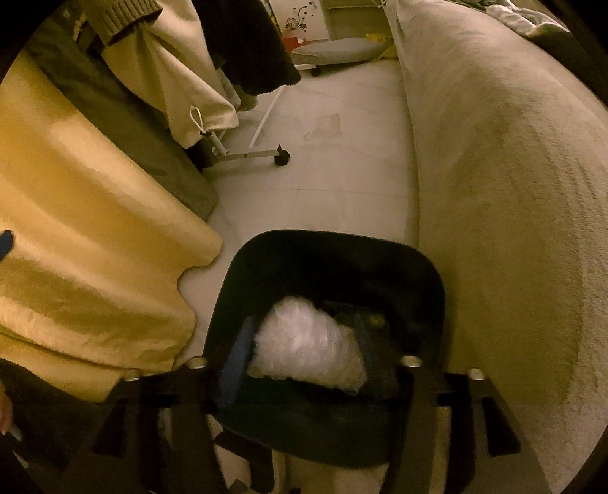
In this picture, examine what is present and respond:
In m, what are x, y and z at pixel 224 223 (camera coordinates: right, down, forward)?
(-0.224, -0.092, 0.638)

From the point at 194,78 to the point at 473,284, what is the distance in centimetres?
46.1

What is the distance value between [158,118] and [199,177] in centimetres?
22.8

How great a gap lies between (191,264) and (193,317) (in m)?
0.147

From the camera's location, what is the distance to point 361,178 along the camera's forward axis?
1.892ft

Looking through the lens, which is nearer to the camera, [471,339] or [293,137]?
[471,339]

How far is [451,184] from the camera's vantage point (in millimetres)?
220

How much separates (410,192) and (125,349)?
0.787 metres

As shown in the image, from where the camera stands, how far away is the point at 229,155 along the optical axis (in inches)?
26.24

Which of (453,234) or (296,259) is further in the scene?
(296,259)

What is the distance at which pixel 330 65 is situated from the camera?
89.8cm

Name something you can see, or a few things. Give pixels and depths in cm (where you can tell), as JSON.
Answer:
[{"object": "bed", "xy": [513, 190]}, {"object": "black trash bin", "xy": [342, 243], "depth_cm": 22.7}, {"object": "yellow blanket", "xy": [95, 247]}]

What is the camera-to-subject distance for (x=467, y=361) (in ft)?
0.409

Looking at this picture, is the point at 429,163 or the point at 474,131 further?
the point at 429,163

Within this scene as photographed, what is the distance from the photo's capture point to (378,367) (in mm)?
75

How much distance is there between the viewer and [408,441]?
38 mm

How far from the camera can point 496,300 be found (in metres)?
0.113

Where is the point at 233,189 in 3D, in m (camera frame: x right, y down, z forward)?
(-0.214, -0.205, 0.680)
